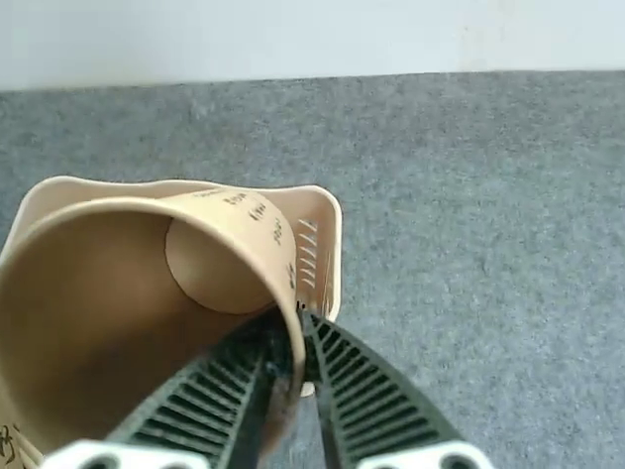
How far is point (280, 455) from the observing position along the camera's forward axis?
11.86 inches

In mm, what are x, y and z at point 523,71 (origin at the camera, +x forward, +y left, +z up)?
(488, -233, 179)

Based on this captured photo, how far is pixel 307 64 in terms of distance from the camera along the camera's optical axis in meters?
0.47

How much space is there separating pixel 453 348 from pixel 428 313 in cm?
3.1

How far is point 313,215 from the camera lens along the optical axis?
0.22 m

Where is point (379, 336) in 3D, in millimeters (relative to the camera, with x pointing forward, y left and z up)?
(341, -52, -78)

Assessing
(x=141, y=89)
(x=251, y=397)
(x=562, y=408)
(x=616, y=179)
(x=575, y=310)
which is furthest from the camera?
(x=141, y=89)

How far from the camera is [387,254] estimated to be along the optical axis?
37.6cm

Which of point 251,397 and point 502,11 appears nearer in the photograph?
point 251,397

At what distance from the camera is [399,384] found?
95 mm

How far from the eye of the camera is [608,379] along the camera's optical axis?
1.067 feet

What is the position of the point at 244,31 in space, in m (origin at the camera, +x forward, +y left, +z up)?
(0.429, 0.065, 0.194)

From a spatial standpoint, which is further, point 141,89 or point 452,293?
point 141,89

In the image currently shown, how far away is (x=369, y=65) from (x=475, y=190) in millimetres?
176

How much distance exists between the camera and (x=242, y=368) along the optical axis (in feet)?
0.34

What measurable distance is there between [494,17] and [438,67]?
0.07 meters

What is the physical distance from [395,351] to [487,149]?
0.23 meters

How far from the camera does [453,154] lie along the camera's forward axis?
1.414ft

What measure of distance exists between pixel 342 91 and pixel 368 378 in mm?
415

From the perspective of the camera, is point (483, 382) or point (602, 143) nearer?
point (483, 382)

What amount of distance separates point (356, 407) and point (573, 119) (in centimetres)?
47.3

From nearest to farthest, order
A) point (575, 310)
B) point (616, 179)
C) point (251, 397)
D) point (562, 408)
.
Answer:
1. point (251, 397)
2. point (562, 408)
3. point (575, 310)
4. point (616, 179)

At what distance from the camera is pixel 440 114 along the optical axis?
1.496 feet
